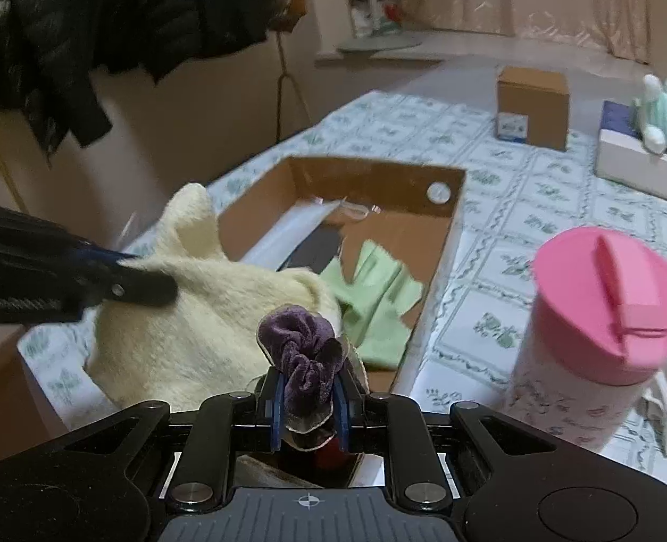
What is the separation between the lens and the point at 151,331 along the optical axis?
0.198 meters

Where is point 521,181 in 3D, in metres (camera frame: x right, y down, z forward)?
(0.255, -0.121, 0.488)

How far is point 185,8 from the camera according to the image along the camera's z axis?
0.766 m

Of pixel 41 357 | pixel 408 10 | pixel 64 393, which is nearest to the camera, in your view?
pixel 64 393

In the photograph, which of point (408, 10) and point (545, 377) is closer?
point (545, 377)

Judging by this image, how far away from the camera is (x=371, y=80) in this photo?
1590mm

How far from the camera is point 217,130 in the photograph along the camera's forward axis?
153.9 cm

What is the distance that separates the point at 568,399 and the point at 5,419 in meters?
1.508

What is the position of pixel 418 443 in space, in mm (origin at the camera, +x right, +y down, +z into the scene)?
(17, 33, 71)

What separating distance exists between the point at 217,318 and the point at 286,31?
1264mm

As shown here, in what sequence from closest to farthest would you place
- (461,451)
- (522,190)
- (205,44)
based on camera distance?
(461,451) < (522,190) < (205,44)

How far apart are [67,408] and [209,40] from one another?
2.921 feet

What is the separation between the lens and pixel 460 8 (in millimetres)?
1774

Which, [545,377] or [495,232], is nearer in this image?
[545,377]

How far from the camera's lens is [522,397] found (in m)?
0.199

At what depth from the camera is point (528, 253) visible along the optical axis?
0.375m

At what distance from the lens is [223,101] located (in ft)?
4.910

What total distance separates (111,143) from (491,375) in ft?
4.601

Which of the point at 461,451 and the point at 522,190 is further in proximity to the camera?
the point at 522,190

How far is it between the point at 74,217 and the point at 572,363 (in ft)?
4.761

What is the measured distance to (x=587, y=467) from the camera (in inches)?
2.15

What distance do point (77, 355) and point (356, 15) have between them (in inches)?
78.13

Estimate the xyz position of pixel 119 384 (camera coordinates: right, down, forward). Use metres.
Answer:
(-0.124, 0.066, 0.201)
